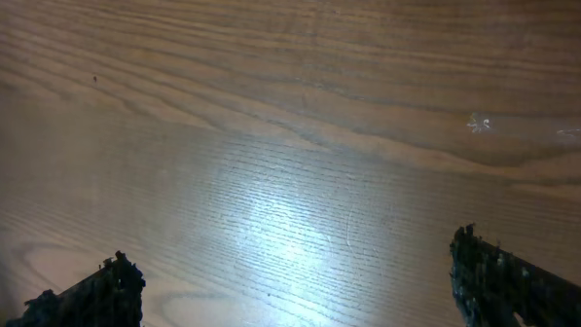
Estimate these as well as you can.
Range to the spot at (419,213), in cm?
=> 26.6
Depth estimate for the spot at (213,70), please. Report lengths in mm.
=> 276
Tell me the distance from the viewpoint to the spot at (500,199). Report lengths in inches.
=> 9.8
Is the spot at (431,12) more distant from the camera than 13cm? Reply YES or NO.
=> YES
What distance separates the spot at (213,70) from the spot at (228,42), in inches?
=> 1.1
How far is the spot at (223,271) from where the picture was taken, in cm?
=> 33.1
